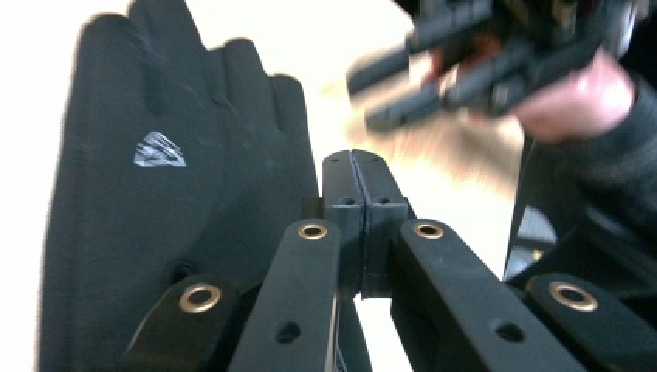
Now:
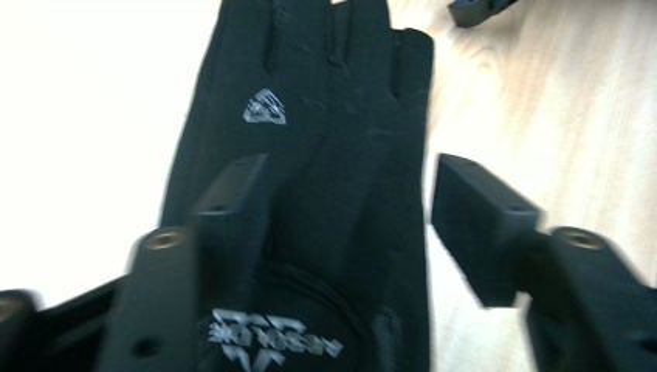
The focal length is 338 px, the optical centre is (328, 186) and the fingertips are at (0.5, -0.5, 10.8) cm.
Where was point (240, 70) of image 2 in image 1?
[121, 114]
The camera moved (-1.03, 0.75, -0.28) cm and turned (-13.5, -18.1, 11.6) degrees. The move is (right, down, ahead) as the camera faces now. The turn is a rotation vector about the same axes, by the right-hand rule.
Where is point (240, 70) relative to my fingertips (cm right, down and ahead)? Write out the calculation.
Same point in image 1: (121, 114)
Lens distortion: too large to triangulate
Depth by eye ~ 16.5 cm
Right of the camera = (x - centre x) * depth / focal length = (240 - 328) * 16.5 / 338 = -4.3 cm
Down from the camera = (y - centre y) * depth / focal length = (70 - 186) * 16.5 / 338 = -5.7 cm
From the fingertips = (right, down, depth) - fingertips = (-4.3, -5.7, 16.5) - (0.5, -0.5, 10.8) = (-4.8, -5.2, 5.7) cm
Would closing now pinch that exact spot? no
